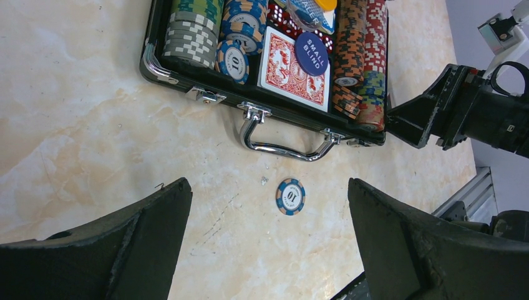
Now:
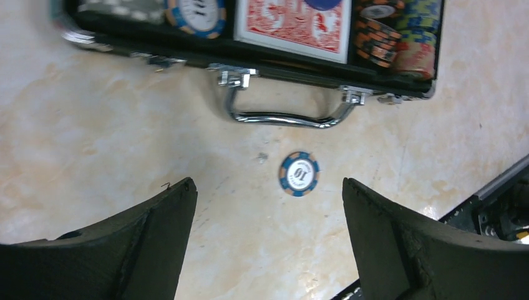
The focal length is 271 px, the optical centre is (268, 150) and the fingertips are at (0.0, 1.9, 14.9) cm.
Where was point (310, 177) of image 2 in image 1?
[299, 200]
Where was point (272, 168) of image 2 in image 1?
[271, 189]
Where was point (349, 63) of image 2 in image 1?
[330, 113]
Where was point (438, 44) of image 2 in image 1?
[385, 107]
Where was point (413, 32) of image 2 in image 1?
[370, 97]
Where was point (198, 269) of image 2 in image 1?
[208, 274]
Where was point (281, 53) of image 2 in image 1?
[288, 100]
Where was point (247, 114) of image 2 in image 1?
[257, 144]
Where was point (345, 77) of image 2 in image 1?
[327, 123]
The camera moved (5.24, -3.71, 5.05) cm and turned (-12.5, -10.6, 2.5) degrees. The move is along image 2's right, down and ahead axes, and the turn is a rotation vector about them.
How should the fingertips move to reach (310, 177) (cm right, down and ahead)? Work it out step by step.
Match in image 1: (299, 200)
Lens distortion: small
Corrected for the turn = (299, 200) rotated by (12.5, 10.6, -2.5) degrees = (352, 138)
Shift in x = 352 - 310 = 42 px
Pixels from centre = 352 - 268 = 84 px
Depth = (focal length × move right - pixels from centre × move ahead) / shift = (271 × 5.24 - 84 × 5.05) / 42 = (1420.04 - 424.2) / 42 = 995.84 / 42 = 23.7 cm
Right of the camera = (x - centre x) × depth / focal length = (310 - 268) × 23.7 / 271 = 3.7 cm
Down from the camera = (y - centre y) × depth / focal length = (177 - 150) × 23.7 / 271 = 2.4 cm
Offset = (right, down, depth) - fingertips = (3.7, 2.4, 23.7) - (0.0, 1.9, 14.9) = (3.7, 0.5, 8.8) cm
Between the fingers? no
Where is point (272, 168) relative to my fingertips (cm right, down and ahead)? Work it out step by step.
Match in image 1: (271, 189)
Lens distortion: small
Corrected for the turn = (271, 189) rotated by (12.5, 10.6, -2.5) degrees = (322, 128)
Shift in x = 322 - 272 = 50 px
Pixels from centre = 322 - 268 = 54 px
Depth = (focal length × move right - pixels from centre × move ahead) / shift = (271 × 5.24 - 54 × 5.05) / 50 = (1420.04 - 272.7) / 50 = 1147.34 / 50 = 22.9 cm
Right of the camera = (x - centre x) × depth / focal length = (272 - 268) × 22.9 / 271 = 0.3 cm
Down from the camera = (y - centre y) × depth / focal length = (168 - 150) × 22.9 / 271 = 1.5 cm
Offset = (right, down, depth) - fingertips = (0.3, 1.5, 22.9) - (0.0, 1.9, 14.9) = (0.3, -0.4, 8.0) cm
Between the fingers? no
